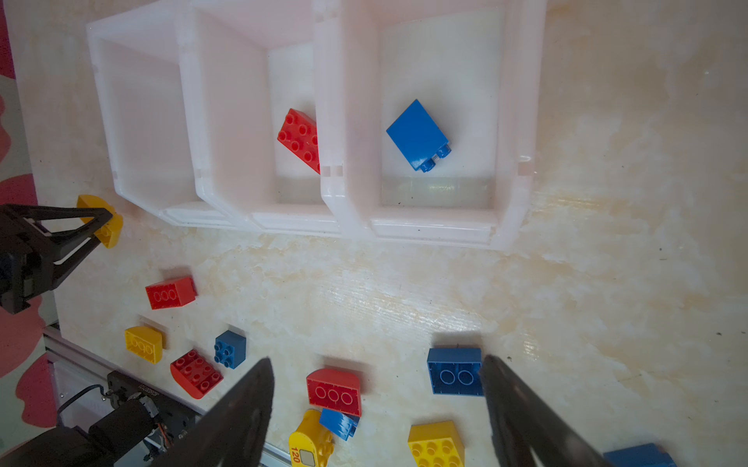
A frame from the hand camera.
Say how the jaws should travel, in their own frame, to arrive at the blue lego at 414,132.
0.031 m right; 0.057 m up; 0.145 m forward
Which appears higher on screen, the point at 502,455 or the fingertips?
The fingertips
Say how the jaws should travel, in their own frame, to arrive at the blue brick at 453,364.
0.071 m right; 0.125 m down; 0.097 m forward
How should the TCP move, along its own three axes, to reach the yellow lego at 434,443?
0.059 m right; 0.210 m down; 0.077 m forward
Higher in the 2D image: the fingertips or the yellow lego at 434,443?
The fingertips
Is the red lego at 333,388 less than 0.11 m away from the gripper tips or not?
No
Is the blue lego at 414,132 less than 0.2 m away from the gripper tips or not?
Yes
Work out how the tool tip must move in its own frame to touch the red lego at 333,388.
0.045 m left; 0.190 m down; 0.119 m forward
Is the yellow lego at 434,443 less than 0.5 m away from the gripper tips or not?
Yes
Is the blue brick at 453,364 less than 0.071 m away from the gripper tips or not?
No
